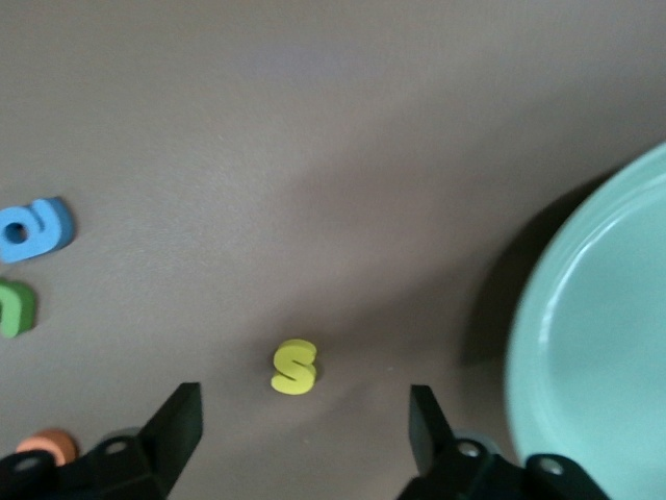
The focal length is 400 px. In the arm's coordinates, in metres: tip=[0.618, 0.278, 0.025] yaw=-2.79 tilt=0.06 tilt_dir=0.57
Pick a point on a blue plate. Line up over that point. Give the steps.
Blue plate: at (586, 367)
Where the gripper would land: (315, 371)
Offset right in the picture ≈ 0.124 m
Offset up in the picture ≈ 0.002 m
Picture right, in the arm's axes = (cos(yaw), sin(yaw)) = (cos(-2.79), sin(-2.79)) = (-0.939, -0.344)
Picture up, in the arm's axes = (-sin(yaw), cos(yaw)) = (0.344, -0.939)
Move = offset right × picture right + offset up × picture up = 0.124 × (-0.939, -0.344) + 0.002 × (0.344, -0.939) = (-0.116, -0.045) m
Goal = tip + move = (0.618, 0.278) + (-0.116, -0.045) = (0.502, 0.233) m
Distance to move = √((-0.116)² + (-0.045)²) = 0.124 m
Lined up before the move (within 0.02 m)? 0.124 ≥ 0.02, so no
